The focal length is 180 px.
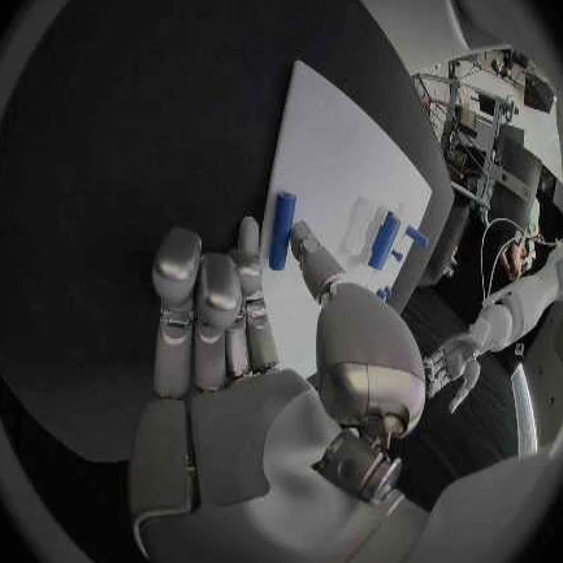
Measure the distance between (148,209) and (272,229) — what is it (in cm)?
9.0

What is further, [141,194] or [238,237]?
[238,237]

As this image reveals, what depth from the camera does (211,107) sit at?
7.7 cm

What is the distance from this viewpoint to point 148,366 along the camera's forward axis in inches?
5.74

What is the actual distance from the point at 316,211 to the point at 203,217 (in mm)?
96

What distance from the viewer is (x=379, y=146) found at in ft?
0.483

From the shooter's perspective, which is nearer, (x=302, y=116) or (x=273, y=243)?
(x=302, y=116)

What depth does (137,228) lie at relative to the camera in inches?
3.50

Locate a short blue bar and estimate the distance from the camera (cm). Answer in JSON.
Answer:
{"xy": [281, 230], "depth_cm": 13.0}

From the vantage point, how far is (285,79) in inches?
3.36

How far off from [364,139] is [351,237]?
0.283 ft

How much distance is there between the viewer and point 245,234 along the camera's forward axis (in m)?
0.121

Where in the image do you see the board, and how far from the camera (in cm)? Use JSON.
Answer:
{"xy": [325, 141], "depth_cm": 11.8}

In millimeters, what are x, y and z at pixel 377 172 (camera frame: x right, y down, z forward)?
(109, -97, 165)

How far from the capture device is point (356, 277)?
0.250 m

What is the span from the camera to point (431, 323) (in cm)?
154.2

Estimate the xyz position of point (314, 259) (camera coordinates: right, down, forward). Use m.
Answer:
(0.021, -0.011, 0.109)

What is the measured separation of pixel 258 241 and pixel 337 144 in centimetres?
9.4

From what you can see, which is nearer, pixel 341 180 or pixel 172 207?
pixel 172 207
